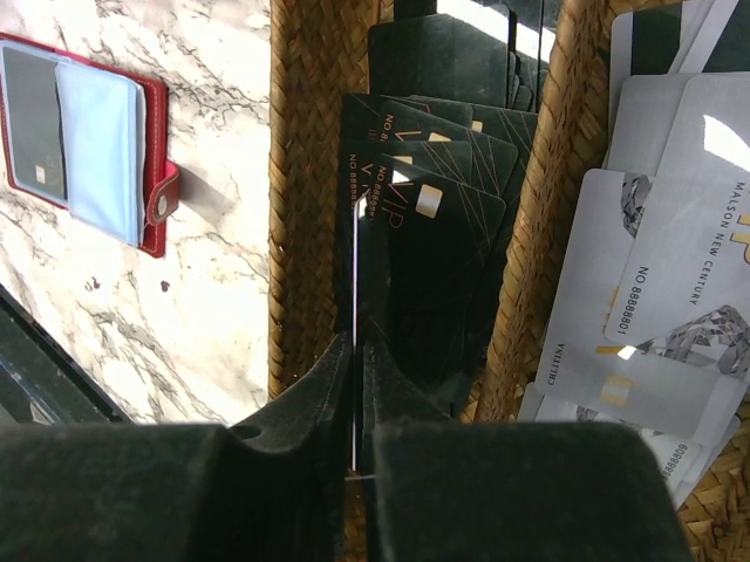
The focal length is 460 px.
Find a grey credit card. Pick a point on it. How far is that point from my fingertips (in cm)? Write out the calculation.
Where the fingertips would meet: pixel (360, 344), depth ~ 14.9 cm
Grey credit card: pixel (27, 70), depth ~ 28.4 cm
Forward = object depth - fingertip depth = 28.4 - 14.9 = 13.5 cm
Right of the fingertips ~ -21.4 cm
Down from the fingertips ~ -15.3 cm
Distance = sqrt(forward**2 + right**2 + down**2) = sqrt(13.5**2 + (-21.4)**2 + (-15.3)**2) = 29.6 cm
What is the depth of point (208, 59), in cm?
22.7
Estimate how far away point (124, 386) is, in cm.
35.3
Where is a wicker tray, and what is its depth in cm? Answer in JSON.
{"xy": [319, 35], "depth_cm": 15.6}
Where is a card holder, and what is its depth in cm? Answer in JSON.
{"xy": [131, 216], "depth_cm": 26.8}
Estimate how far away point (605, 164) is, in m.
0.149
